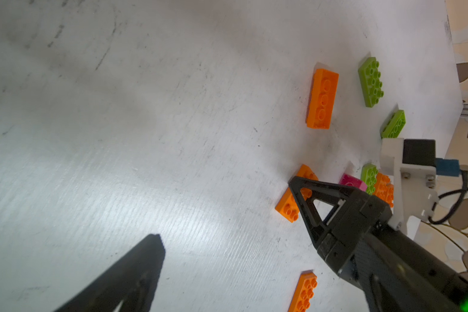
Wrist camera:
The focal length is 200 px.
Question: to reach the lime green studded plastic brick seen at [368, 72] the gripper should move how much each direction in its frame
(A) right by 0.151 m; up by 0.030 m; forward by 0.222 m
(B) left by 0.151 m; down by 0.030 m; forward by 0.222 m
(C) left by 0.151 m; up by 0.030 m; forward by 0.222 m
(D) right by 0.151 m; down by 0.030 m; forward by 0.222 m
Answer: A

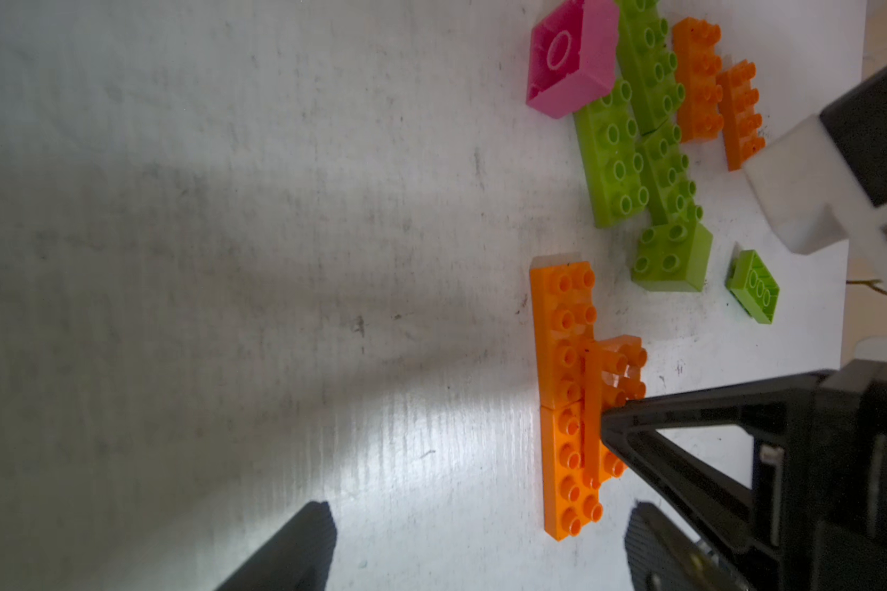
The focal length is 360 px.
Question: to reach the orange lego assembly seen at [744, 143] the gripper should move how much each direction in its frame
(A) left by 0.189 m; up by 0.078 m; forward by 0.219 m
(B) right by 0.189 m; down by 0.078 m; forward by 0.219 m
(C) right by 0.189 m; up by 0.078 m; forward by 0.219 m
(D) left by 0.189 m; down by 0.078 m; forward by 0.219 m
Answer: C

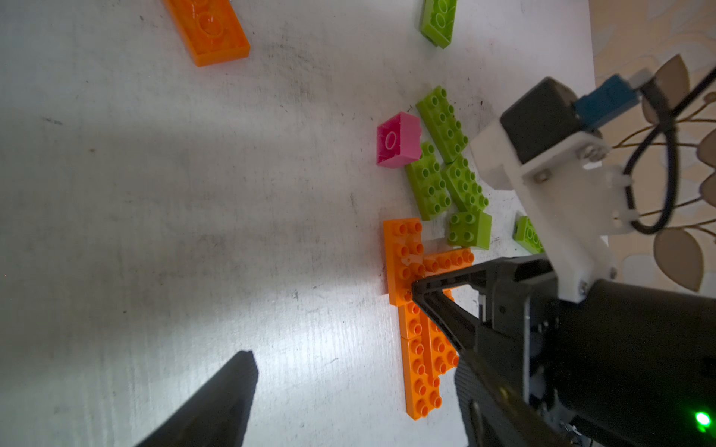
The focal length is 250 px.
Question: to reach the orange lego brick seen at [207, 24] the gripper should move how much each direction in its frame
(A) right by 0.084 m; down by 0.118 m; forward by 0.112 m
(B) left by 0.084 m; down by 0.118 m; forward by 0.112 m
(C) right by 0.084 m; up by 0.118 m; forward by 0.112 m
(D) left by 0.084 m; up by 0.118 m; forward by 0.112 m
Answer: D

